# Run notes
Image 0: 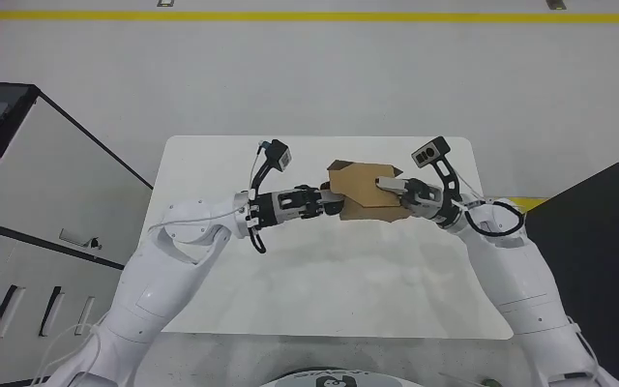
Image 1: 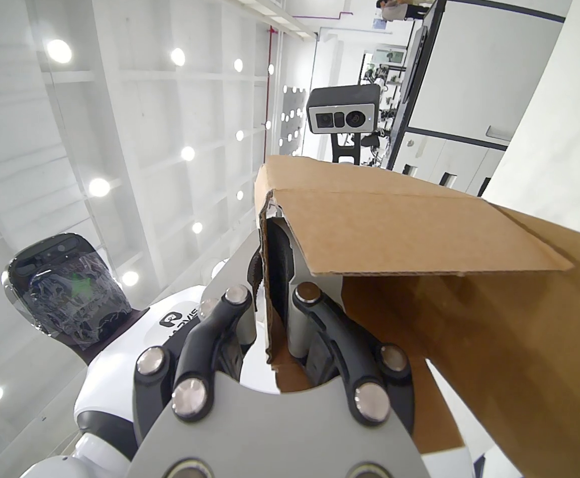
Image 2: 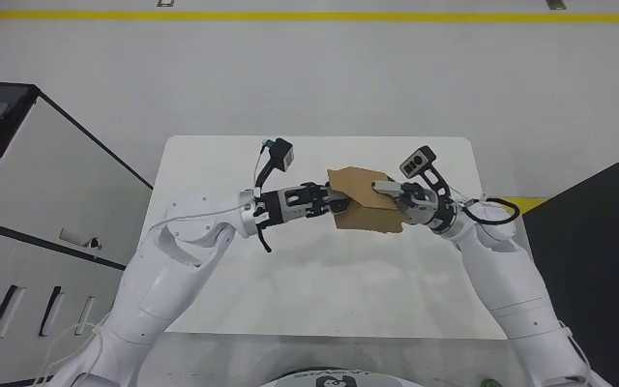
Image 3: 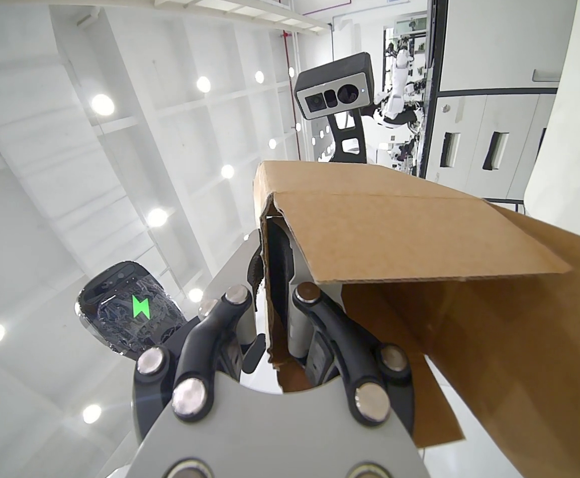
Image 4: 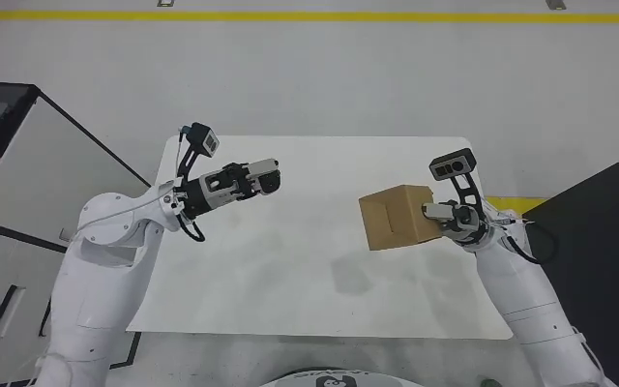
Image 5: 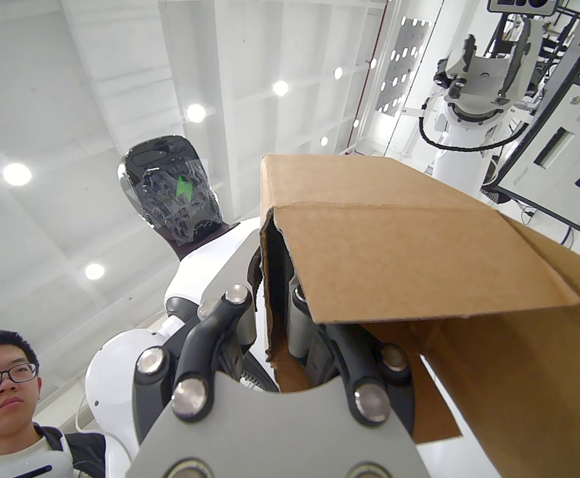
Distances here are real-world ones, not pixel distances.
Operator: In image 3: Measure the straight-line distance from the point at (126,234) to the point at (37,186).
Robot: 1.28 metres
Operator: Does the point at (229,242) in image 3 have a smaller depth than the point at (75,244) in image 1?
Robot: no
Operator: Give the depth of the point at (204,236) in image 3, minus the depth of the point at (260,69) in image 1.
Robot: -1.50 metres
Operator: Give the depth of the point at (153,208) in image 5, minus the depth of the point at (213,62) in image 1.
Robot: -4.15 metres
